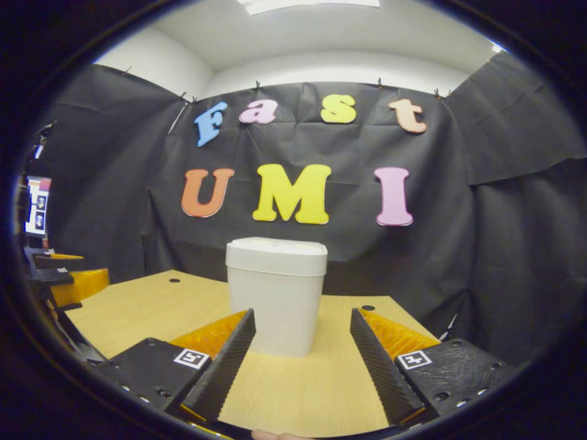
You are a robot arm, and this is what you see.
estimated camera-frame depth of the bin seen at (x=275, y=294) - 35 cm
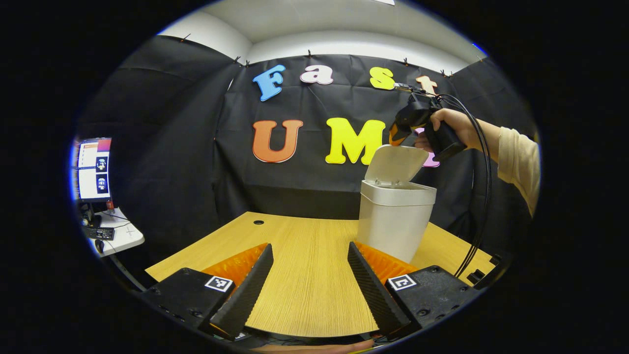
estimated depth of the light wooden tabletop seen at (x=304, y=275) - 34 cm
